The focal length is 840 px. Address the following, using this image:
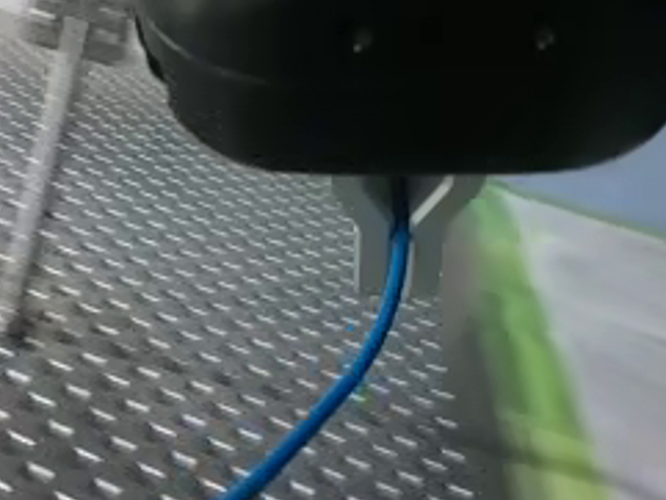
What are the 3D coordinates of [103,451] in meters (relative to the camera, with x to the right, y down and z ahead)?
(-0.071, 0.063, 0.261)

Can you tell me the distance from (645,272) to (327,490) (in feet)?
1.355

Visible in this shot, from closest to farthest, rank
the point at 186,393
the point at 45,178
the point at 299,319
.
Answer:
the point at 45,178
the point at 186,393
the point at 299,319

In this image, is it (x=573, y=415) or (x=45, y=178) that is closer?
(x=45, y=178)

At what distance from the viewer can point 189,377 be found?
1.014ft

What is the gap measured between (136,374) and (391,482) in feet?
0.325

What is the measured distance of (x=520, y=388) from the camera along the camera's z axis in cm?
38.7

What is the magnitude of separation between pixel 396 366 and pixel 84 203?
168 millimetres

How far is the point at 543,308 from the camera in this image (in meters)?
0.481

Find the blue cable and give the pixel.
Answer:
[338, 396]

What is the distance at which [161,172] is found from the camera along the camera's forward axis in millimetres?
467

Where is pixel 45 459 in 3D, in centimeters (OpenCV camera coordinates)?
(-8.5, 6.2, 25.0)

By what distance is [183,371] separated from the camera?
12.25 inches

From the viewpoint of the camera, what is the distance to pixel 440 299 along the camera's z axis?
0.443 m

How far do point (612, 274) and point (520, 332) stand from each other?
17.1cm

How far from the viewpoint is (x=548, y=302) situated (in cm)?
48.9

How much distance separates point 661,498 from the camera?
0.353 meters

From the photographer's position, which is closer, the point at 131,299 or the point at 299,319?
the point at 131,299
